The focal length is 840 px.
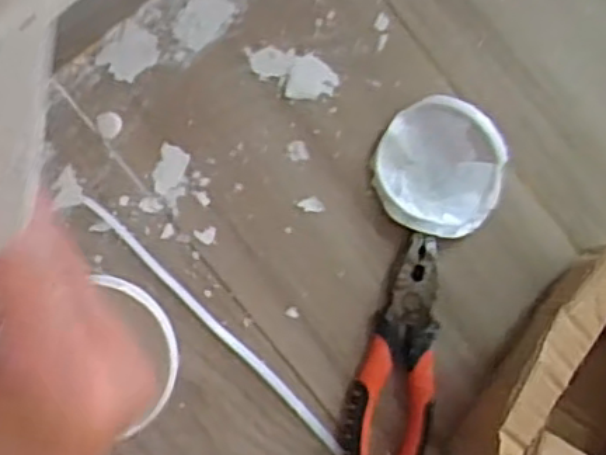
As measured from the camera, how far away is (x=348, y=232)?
1.818 ft

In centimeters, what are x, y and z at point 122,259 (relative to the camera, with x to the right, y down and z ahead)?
(-11.3, 2.0, 52.0)

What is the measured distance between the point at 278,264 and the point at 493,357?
153 mm

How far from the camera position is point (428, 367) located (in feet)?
1.78

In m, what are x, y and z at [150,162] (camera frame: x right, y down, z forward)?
(-0.097, -0.041, 0.529)

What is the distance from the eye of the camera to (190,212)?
0.53 meters

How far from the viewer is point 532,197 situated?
0.57m

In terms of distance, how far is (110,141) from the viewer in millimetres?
525

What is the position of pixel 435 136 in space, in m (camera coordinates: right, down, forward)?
(0.084, -0.057, 0.551)

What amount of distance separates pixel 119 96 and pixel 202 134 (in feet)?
0.19

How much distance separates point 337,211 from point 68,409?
0.37 m

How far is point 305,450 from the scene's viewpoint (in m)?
0.55

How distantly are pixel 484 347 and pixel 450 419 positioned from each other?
0.05 m

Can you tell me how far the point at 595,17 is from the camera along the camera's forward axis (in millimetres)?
587

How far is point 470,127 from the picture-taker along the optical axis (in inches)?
21.47

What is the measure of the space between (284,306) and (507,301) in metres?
0.15

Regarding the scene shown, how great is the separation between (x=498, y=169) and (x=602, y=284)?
0.13 m

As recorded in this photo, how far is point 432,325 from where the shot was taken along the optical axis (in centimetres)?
55.0
